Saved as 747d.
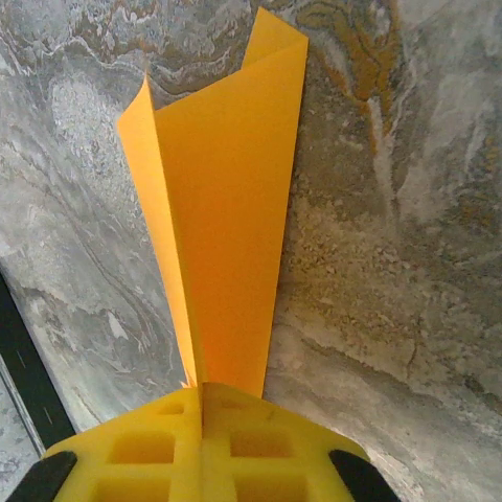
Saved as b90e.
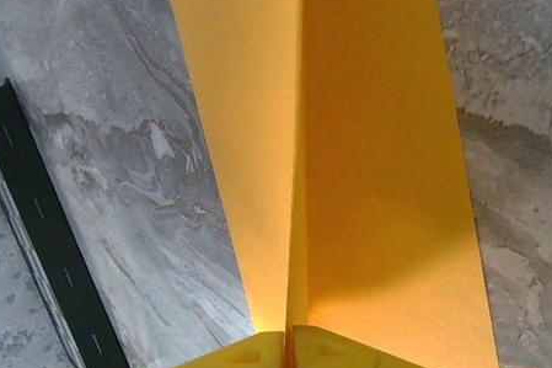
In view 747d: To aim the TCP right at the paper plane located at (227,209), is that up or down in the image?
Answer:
up
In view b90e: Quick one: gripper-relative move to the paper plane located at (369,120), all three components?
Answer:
right 0.018 metres, up 0.036 metres, forward 0.033 metres
